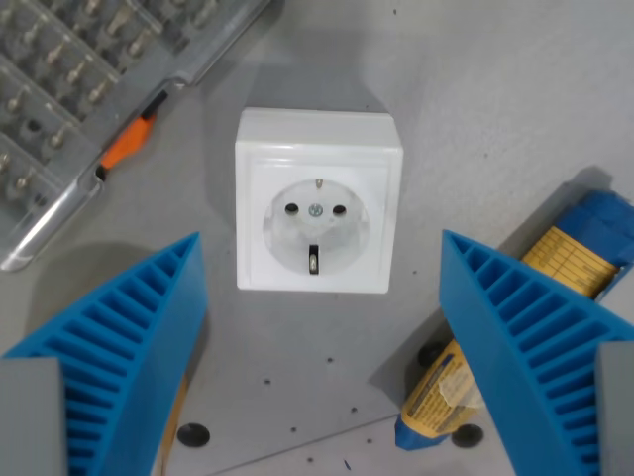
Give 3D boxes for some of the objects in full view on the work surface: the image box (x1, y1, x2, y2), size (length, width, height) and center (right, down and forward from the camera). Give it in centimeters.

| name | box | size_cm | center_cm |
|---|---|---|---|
| white power socket | [236, 108, 403, 293] | [6.0, 6.0, 5.1] | [-0.1, -1.7, 24.4] |

